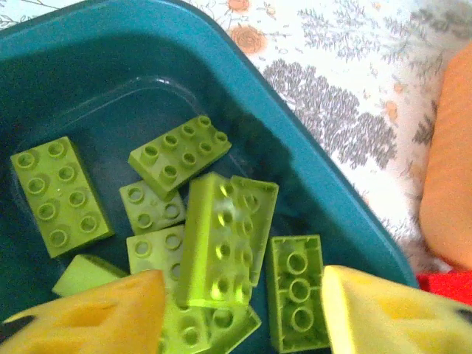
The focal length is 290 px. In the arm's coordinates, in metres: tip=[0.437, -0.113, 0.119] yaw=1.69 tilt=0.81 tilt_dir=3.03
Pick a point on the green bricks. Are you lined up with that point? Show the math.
Green bricks: pixel (55, 195)
Where the gripper would land if it went straight down: (223, 280)
Gap right in the image ≈ -0.089 m
Gap up in the image ≈ 0.045 m
Image right, in the arm's axes = (cos(yaw), sin(yaw)) = (cos(1.69), sin(1.69)) = (-0.119, 0.993)
Image up, in the arm's axes = (-sin(yaw), cos(yaw)) = (-0.993, -0.119)
Move = gap right · image right + gap up · image up = -0.089 · (-0.119, 0.993) + 0.045 · (-0.993, -0.119) = (-0.034, -0.094) m
New position = tip + move = (0.437, -0.113) + (-0.034, -0.094) = (0.403, -0.207) m
Distance to move = √((-0.034)² + (-0.094)²) = 0.100 m
Lined up (within 0.02 m)? 0.100 ≥ 0.02, so no
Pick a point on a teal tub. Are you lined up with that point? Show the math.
Teal tub: pixel (110, 44)
Where the gripper would land if it went straight down: (223, 280)
Gap right in the image ≈ -0.066 m
Gap up in the image ≈ 0.131 m
Image right, in the arm's axes = (cos(yaw), sin(yaw)) = (cos(1.69), sin(1.69)) = (-0.119, 0.993)
Image up, in the arm's axes = (-sin(yaw), cos(yaw)) = (-0.993, -0.119)
Move = gap right · image right + gap up · image up = -0.066 · (-0.119, 0.993) + 0.131 · (-0.993, -0.119) = (-0.122, -0.081) m
New position = tip + move = (0.437, -0.113) + (-0.122, -0.081) = (0.315, -0.194) m
Distance to move = √((-0.122)² + (-0.081)²) = 0.146 m
Lined up (within 0.02 m)? 0.146 ≥ 0.02, so no
